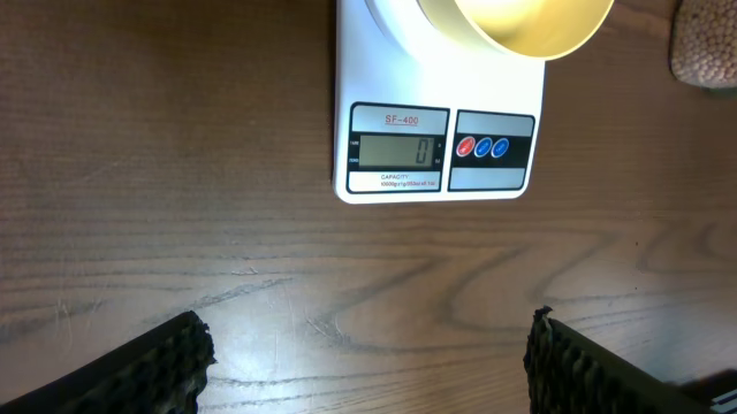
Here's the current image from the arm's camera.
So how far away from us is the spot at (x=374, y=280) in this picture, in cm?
The spot at (x=374, y=280) sits about 26.4cm away.

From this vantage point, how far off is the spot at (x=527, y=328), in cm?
The spot at (x=527, y=328) sits about 32.9cm away.

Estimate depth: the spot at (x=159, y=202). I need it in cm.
About 20.6cm.

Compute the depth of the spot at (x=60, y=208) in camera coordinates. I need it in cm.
19.0cm from the camera.

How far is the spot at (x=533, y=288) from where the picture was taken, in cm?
The depth is 32.3cm.

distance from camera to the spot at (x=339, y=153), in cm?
Around 22.3cm.

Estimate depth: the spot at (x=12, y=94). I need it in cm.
17.6cm, roughly.

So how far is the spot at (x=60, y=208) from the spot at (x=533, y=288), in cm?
I'd say 33.6cm.

